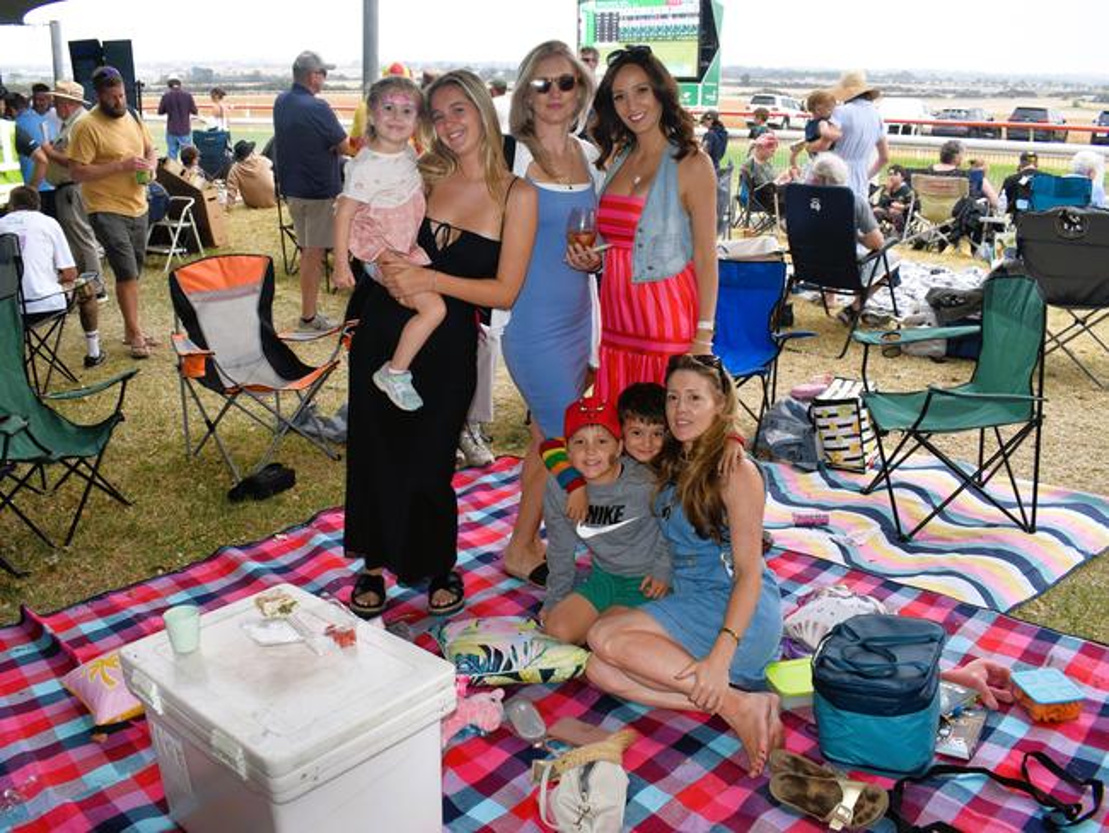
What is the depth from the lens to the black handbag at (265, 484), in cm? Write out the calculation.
Edge pixels: (229, 501), (294, 469)
Physical size parallel to the image plane ~ 30.8 cm
Apparent size = sqrt((294 - 229)**2 + (501 - 469)**2) = 72 px
Focal length ~ 1000 px
Depth = focal length * physical size / apparent size = 1000 * 30.8 / 72 = 427.8 cm
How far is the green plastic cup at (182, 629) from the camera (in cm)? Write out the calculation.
Edge pixels: (181, 604), (181, 655)
Physical size parallel to the image plane ~ 10.8 cm
Apparent size = 655 - 604 = 51 px
Depth = focal length * physical size / apparent size = 1000 * 10.8 / 51 = 211.8 cm
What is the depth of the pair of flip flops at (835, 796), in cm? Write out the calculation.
Edge pixels: (767, 771), (883, 817)
Physical size parallel to the image plane ~ 29.2 cm
Apparent size = sqrt((883 - 767)**2 + (817 - 771)**2) = 125 px
Depth = focal length * physical size / apparent size = 1000 * 29.2 / 125 = 233.6 cm
